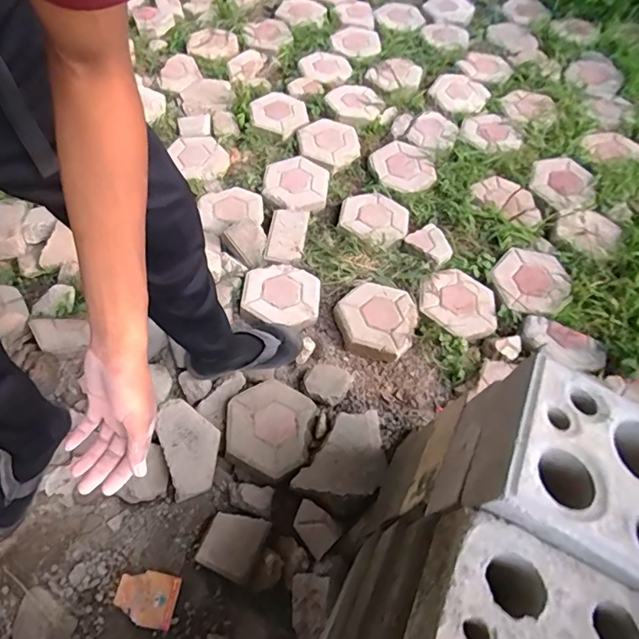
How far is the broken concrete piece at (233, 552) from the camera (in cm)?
85.8
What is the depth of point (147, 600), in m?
0.841
